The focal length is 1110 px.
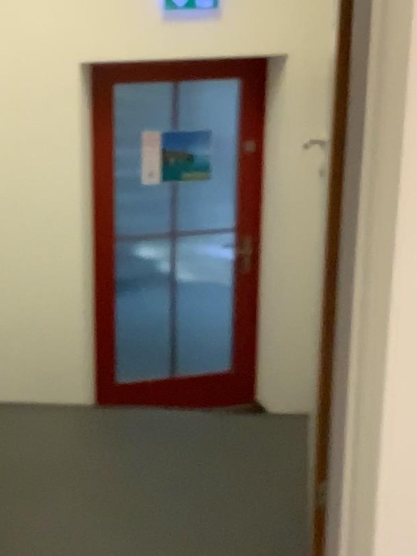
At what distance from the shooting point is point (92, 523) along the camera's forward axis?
3166 millimetres

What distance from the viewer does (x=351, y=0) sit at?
7.75ft

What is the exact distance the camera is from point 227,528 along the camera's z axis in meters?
3.16

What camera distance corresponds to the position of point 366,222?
7.75 ft

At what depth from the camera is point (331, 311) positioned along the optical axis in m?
2.64

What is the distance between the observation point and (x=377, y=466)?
2.18m

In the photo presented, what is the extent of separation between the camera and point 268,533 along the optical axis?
314 centimetres

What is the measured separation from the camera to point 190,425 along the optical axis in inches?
154
